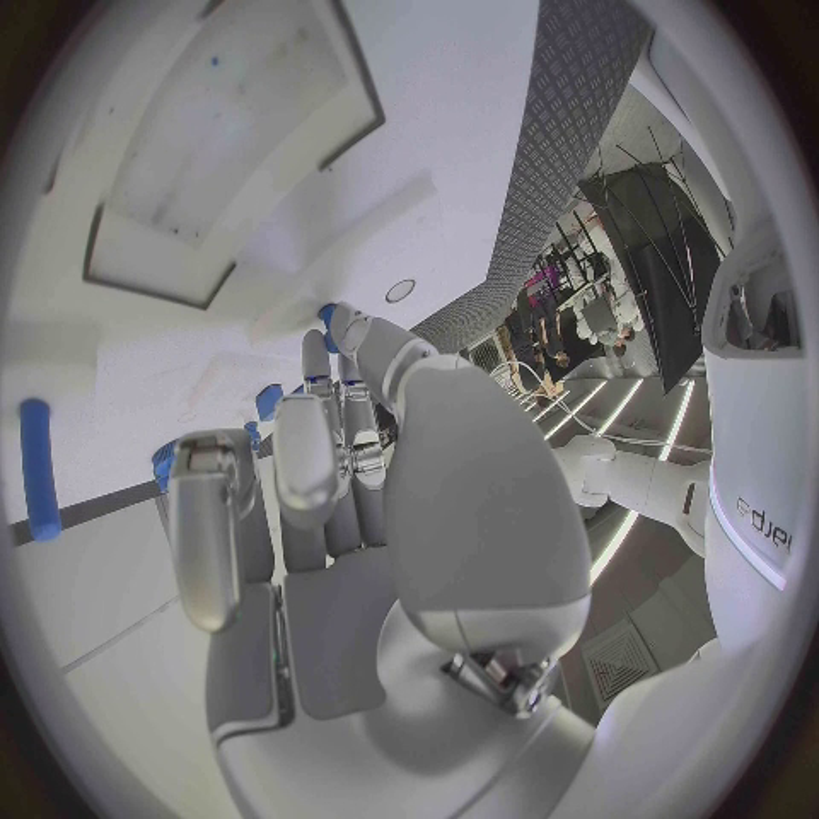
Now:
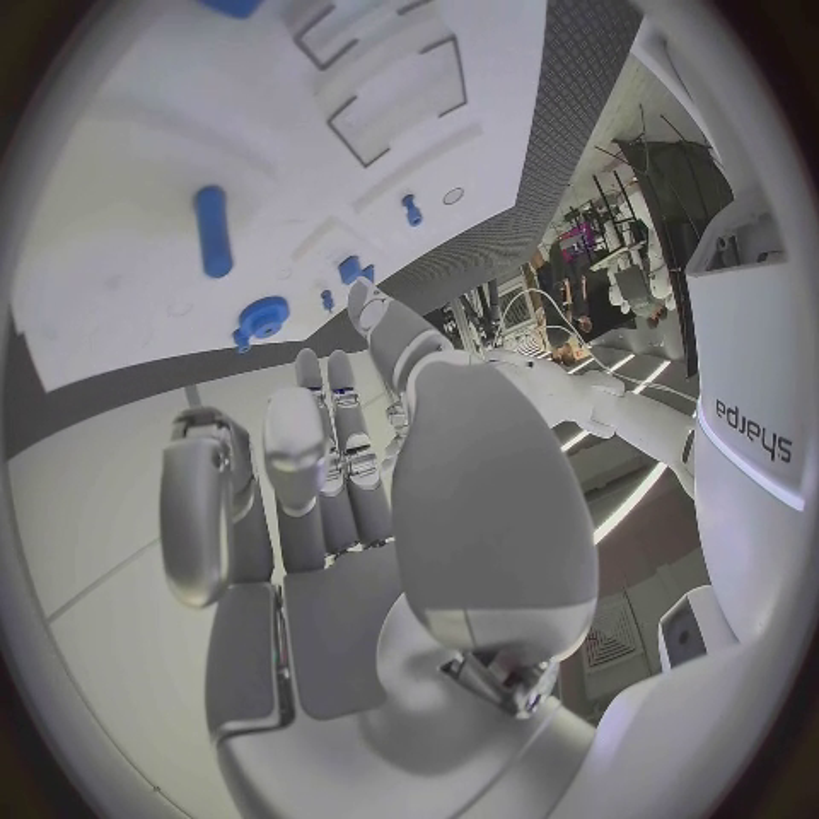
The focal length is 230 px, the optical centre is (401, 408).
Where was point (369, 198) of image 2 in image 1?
[262, 324]
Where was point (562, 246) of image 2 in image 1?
[528, 293]
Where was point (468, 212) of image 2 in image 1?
[424, 301]
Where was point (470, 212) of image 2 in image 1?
[427, 301]
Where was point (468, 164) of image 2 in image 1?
[415, 243]
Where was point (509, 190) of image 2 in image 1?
[477, 264]
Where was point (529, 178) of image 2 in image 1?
[503, 244]
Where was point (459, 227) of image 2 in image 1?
[415, 319]
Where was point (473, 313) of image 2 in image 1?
hidden
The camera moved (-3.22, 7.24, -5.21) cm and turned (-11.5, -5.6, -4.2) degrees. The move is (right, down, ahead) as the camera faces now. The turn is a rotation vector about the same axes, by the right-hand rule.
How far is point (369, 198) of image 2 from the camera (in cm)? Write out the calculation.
Same point in image 1: (262, 324)
Lens distortion: too large to triangulate
Depth by eye ≈ 15.1 cm
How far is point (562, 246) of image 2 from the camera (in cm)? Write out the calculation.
Same point in image 1: (528, 293)
Lens distortion: too large to triangulate
Depth by eye ≈ 184.4 cm
